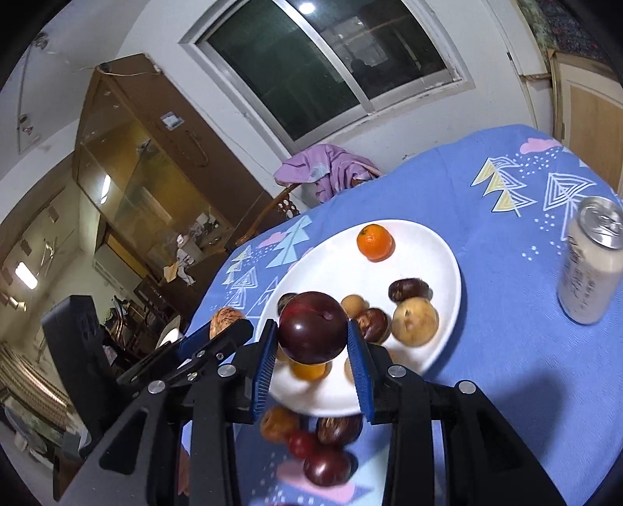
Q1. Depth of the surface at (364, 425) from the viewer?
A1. 18.0 cm

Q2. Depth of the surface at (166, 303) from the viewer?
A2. 173.8 cm

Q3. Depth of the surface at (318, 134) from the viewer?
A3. 128.2 cm

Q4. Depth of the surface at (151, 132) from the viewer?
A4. 85.3 cm

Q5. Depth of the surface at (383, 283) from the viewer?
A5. 28.0 cm

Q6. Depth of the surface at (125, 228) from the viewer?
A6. 151.4 cm

